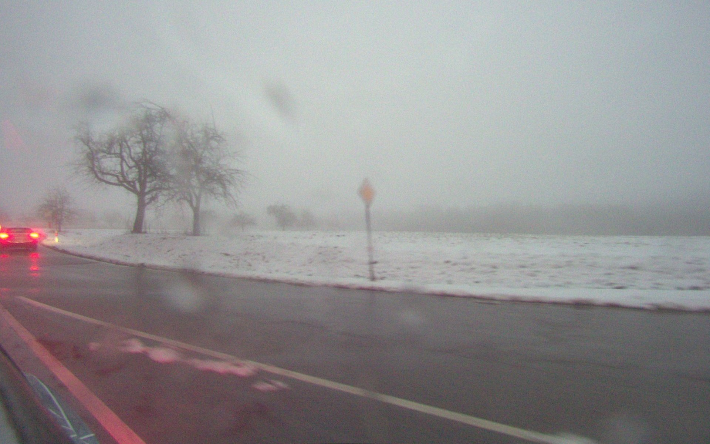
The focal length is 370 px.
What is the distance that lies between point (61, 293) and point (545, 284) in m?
12.1

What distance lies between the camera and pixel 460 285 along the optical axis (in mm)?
10584

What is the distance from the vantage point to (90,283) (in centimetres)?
1033

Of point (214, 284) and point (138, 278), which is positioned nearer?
point (214, 284)

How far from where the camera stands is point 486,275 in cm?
1075

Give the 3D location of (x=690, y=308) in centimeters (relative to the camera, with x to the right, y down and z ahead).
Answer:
(607, 151, 657)

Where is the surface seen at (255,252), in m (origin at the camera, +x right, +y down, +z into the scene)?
(-4.03, 1.32, 15.89)

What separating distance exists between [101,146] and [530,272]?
1124 inches

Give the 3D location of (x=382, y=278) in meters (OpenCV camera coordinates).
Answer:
(0.89, 1.50, 9.90)

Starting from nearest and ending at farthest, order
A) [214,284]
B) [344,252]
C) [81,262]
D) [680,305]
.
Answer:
[680,305]
[214,284]
[344,252]
[81,262]

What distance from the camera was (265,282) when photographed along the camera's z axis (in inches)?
421

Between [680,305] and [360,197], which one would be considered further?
[360,197]

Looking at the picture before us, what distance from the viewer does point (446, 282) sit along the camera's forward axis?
1088cm

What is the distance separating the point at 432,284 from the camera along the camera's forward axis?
10925mm

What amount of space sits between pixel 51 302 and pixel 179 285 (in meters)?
2.89

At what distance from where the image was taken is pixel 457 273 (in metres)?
11.1

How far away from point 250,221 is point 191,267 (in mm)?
3221

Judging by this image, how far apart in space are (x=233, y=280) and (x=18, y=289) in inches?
206

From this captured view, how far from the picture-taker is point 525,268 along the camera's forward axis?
419 inches

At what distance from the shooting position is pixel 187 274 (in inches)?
489

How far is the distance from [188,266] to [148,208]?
10272mm

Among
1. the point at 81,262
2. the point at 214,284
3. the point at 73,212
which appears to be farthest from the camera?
the point at 73,212

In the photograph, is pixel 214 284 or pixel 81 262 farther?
pixel 81 262
